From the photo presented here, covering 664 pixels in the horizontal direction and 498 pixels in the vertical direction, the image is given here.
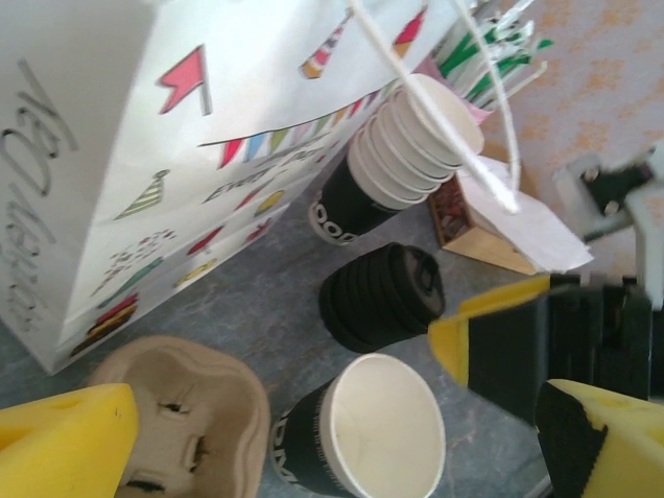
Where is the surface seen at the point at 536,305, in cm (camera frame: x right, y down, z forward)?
(9.0, 2.5, 18.2)

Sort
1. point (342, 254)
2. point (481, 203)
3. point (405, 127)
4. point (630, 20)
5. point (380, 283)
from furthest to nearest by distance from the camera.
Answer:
point (630, 20) → point (481, 203) → point (342, 254) → point (380, 283) → point (405, 127)

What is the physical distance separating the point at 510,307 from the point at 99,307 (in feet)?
0.661

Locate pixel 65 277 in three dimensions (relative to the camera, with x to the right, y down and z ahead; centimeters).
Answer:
(-10.0, 1.1, 15.1)

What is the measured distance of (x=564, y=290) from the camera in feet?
0.603

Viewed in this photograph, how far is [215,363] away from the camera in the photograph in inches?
10.02

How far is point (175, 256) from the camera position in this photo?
0.239 meters

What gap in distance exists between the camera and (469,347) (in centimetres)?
20.0

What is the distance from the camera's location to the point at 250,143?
0.146 m

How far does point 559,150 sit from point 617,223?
1.976 ft

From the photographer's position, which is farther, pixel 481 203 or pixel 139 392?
pixel 481 203

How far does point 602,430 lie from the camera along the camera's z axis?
0.232 feet

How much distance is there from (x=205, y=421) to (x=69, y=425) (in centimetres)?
21.9

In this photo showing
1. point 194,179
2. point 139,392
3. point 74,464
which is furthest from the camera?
point 139,392

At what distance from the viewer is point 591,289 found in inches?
7.10

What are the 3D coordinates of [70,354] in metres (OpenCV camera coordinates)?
(-0.159, 0.064, 0.245)

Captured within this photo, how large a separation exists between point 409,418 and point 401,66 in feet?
0.811

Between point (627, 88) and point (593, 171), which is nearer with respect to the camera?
point (593, 171)

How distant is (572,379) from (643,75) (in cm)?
64.8

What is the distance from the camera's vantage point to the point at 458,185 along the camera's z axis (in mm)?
557

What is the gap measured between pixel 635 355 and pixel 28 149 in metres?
0.228

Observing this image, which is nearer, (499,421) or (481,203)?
(499,421)

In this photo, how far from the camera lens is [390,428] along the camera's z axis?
11.68 inches
